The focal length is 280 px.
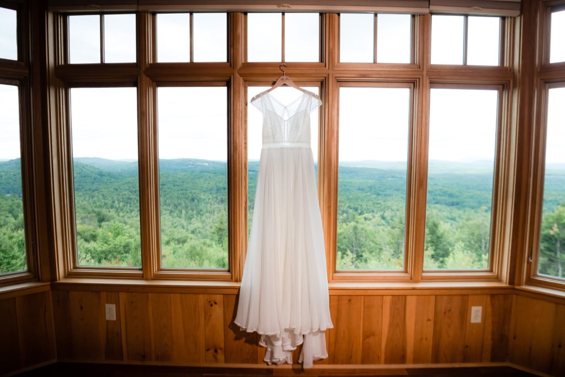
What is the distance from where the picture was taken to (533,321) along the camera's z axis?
5.99 ft

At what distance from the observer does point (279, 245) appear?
65.3 inches

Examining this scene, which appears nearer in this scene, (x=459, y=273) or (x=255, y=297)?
(x=255, y=297)

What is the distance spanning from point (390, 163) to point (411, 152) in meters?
0.15

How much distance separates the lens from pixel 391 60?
1.85m

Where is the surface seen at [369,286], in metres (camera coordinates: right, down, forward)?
(0.58, 0.65, 1.84)

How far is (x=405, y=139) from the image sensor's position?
1896 mm

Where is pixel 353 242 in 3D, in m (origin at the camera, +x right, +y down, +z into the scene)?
(0.49, 0.38, 1.93)

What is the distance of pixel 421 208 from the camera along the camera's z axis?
1880mm

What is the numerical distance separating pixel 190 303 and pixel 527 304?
2254 millimetres

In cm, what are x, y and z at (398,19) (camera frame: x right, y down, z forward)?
(77, -112, 183)

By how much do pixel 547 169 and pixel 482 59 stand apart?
85 centimetres

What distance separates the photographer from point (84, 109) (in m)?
1.93

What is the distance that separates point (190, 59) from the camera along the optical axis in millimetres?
1860

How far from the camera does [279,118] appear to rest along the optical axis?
65.6 inches

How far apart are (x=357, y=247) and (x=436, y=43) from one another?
1.46 metres

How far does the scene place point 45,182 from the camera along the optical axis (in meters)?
1.87

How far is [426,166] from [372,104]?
56 cm

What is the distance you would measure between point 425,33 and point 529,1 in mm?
686
